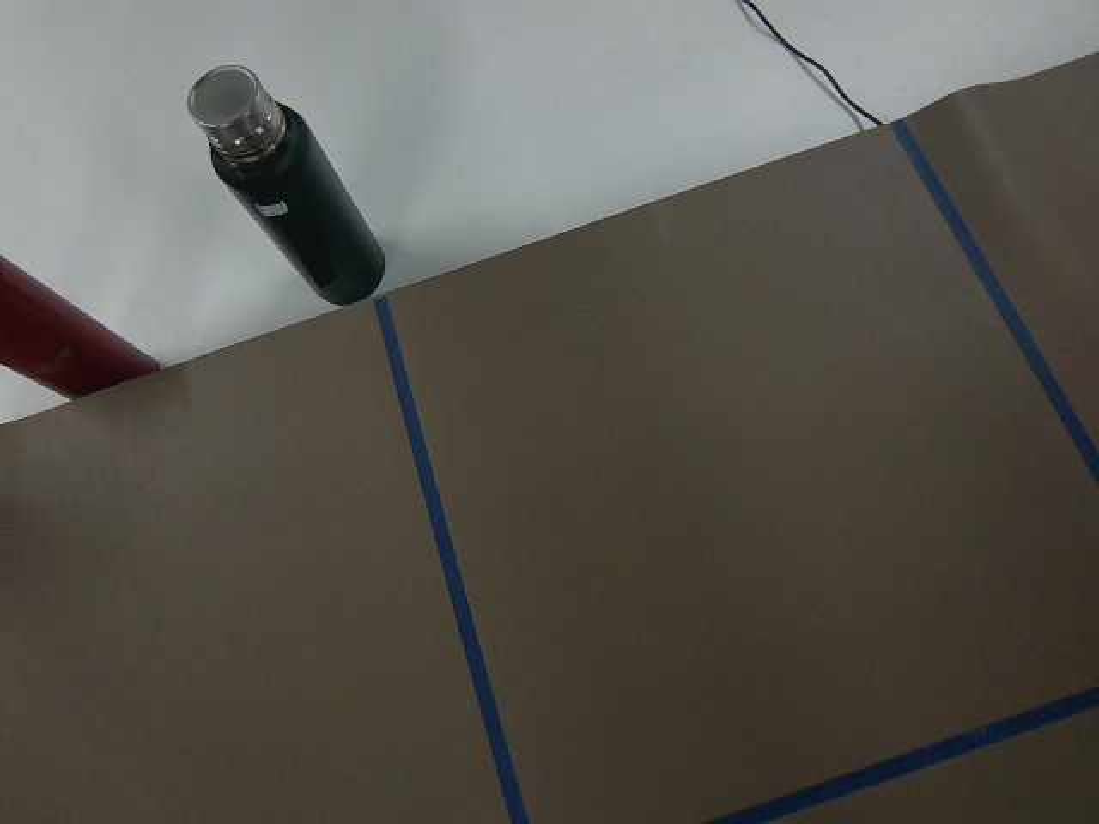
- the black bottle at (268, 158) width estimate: 7 centimeters
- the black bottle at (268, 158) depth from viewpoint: 52 centimeters
